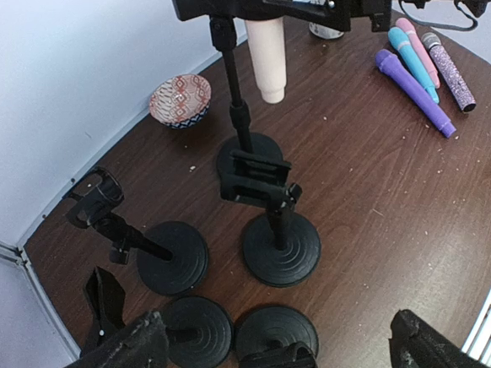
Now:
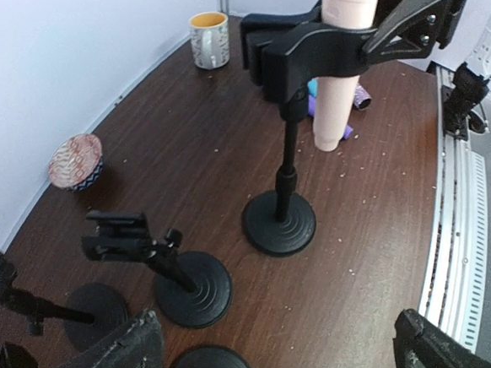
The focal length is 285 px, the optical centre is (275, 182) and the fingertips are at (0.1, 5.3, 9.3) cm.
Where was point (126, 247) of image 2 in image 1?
[270, 192]
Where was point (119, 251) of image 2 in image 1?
[258, 194]
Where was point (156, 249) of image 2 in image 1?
[286, 200]
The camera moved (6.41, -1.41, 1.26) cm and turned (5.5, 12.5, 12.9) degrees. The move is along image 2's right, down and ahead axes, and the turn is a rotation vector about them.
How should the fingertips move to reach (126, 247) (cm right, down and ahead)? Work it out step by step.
Match in image 1: (270, 192)
Lens distortion: too large to triangulate
Depth ≈ 18.6 cm
Right of the camera ≈ -10.9 cm
Down from the camera ≈ 4.8 cm
From the fingertips = (right, down, depth) - fingertips = (-10.9, 4.8, 18.6) - (0.1, 5.3, 9.3) = (-11.0, -0.5, 9.3) cm
Between the fingers? no
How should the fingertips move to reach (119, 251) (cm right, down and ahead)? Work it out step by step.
Match in image 1: (258, 194)
Lens distortion: too large to triangulate
Depth ≈ 18.7 cm
Right of the camera ≈ -11.7 cm
Down from the camera ≈ 5.1 cm
From the fingertips = (right, down, depth) - fingertips = (-11.7, 5.1, 18.7) - (0.1, 5.3, 9.3) = (-11.8, -0.2, 9.4) cm
Between the fingers? no
